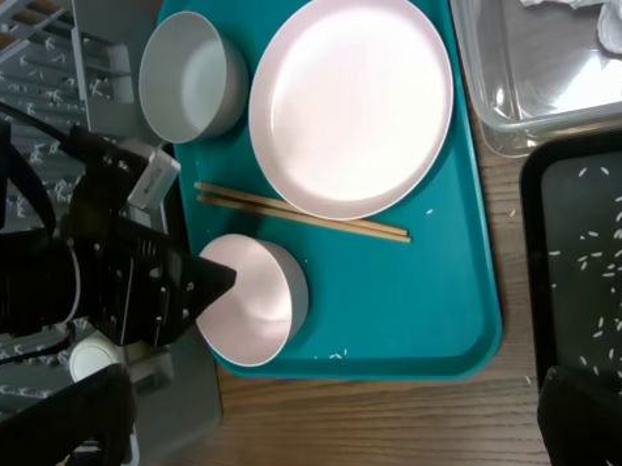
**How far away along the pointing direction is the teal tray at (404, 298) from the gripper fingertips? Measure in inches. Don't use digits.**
Nine inches.

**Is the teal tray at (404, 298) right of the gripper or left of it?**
Right.

